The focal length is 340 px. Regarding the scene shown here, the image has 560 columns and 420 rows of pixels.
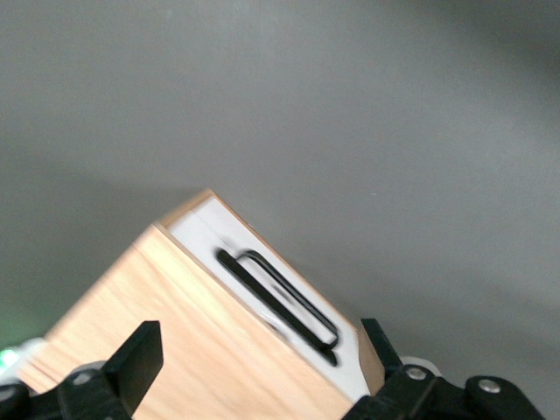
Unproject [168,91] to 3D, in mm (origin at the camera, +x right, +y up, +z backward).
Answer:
(-170, 182, -502)

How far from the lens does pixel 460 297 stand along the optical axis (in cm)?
55.3

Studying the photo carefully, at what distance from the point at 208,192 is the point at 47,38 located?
32.4 centimetres

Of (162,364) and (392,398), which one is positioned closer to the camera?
(392,398)

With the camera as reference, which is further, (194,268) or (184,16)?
(184,16)

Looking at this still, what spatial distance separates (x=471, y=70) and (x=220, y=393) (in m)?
0.529

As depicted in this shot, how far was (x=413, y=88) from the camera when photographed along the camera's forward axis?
1.575 ft

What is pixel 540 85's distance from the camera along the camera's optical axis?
1.536 ft

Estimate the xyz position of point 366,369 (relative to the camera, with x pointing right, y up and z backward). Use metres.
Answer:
(0.034, -0.064, -0.139)

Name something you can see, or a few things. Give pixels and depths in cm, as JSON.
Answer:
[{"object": "handle", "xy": [281, 295], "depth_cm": 42.9}]

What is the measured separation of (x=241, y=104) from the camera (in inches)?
19.70

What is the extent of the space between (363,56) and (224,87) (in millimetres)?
204

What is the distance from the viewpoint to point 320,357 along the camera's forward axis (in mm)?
400

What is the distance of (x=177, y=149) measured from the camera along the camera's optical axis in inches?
20.59

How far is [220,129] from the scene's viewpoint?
0.512 m

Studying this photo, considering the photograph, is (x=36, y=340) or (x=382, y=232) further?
(x=36, y=340)

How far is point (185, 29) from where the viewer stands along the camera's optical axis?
479 mm

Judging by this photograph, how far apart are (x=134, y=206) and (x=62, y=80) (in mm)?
216
